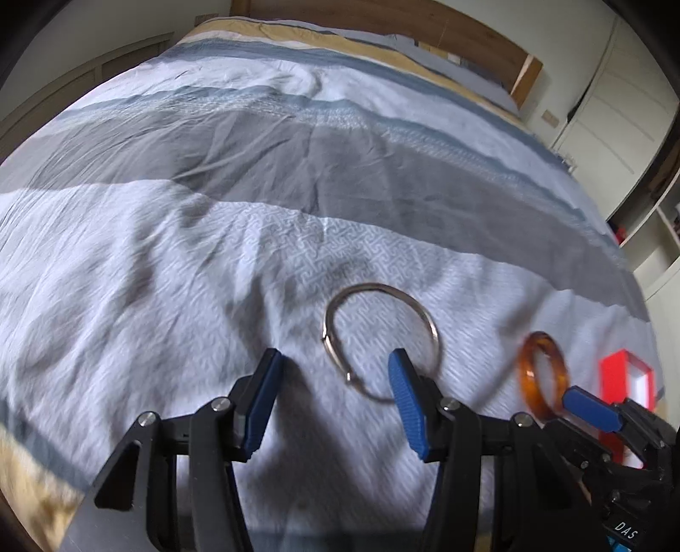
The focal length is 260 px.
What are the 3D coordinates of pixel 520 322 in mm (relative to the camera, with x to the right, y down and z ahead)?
(138, 28, 160)

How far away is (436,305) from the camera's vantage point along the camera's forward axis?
0.494 ft

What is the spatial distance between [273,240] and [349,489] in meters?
0.134

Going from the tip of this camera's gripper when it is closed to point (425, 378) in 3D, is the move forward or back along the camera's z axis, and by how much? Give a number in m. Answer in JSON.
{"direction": "back", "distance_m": 0.038}

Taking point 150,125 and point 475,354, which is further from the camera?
point 150,125

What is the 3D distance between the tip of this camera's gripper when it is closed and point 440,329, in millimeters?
63

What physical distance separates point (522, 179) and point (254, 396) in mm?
489

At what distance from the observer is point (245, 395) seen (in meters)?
0.079

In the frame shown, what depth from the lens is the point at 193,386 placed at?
0.096 meters

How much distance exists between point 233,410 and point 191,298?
2.64 inches

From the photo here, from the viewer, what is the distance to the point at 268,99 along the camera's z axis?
268 millimetres

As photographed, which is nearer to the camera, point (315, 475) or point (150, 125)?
point (315, 475)

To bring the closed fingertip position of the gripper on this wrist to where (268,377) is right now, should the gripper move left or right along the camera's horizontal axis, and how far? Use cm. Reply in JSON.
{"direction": "left", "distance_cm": 2.5}

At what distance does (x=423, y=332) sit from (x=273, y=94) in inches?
13.96

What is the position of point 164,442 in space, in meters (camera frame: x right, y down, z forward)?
(-0.054, 0.049, 0.058)

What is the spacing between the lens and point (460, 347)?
0.138 m

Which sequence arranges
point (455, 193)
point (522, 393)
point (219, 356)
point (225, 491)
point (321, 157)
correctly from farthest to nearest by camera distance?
point (455, 193) → point (321, 157) → point (522, 393) → point (219, 356) → point (225, 491)

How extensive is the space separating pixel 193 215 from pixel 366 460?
163mm

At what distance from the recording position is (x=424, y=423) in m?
0.068

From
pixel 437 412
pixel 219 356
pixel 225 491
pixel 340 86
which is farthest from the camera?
pixel 340 86

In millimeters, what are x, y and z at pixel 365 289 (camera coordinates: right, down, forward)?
(16, 2, 145)

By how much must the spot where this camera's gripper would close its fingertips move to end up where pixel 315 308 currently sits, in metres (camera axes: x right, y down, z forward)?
(-0.011, -0.024, 0.000)

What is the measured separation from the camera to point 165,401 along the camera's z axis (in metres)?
0.088

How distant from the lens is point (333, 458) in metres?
0.096

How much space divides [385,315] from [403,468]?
82 millimetres

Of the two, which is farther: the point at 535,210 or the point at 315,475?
the point at 535,210

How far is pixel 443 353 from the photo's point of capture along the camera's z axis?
13.4 centimetres
